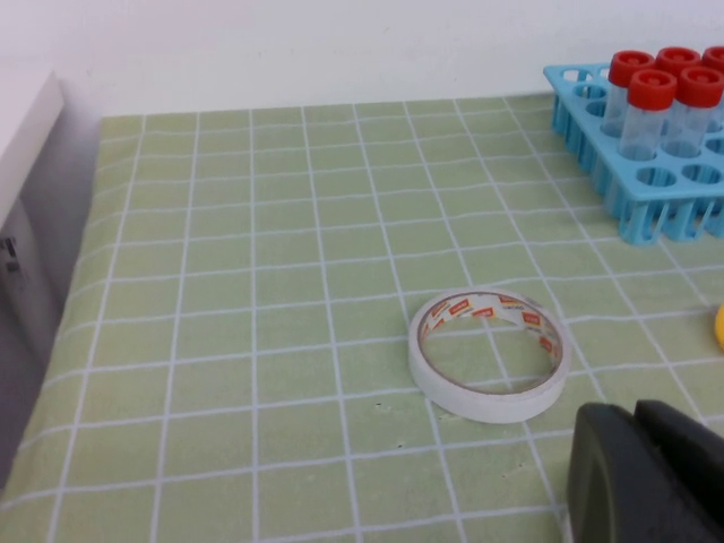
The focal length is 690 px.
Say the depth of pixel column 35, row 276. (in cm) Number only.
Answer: 71.2
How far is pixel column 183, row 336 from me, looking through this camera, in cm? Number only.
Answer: 45.4
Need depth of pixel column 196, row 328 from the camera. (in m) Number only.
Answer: 0.460
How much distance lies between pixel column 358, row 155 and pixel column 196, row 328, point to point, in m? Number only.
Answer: 0.259
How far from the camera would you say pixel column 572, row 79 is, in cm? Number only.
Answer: 66.7
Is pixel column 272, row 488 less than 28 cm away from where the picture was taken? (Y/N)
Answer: N
